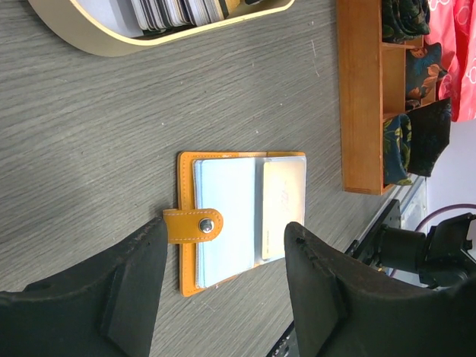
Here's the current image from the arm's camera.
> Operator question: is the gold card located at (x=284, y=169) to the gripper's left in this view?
no
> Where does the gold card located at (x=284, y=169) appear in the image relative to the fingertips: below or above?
above
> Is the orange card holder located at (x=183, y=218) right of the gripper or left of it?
left
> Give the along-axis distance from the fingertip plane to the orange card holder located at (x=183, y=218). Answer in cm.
3.6
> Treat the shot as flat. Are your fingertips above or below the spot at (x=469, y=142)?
below
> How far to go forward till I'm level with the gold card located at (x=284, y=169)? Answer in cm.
11.7
